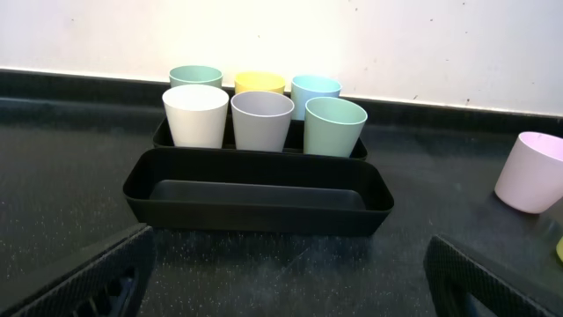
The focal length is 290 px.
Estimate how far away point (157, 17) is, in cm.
42.6
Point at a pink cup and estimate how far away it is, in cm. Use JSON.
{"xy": [532, 173], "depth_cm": 35.8}
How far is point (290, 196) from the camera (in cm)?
34.5
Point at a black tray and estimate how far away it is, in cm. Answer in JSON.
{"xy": [257, 191], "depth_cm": 34.7}
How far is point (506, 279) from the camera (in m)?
0.066
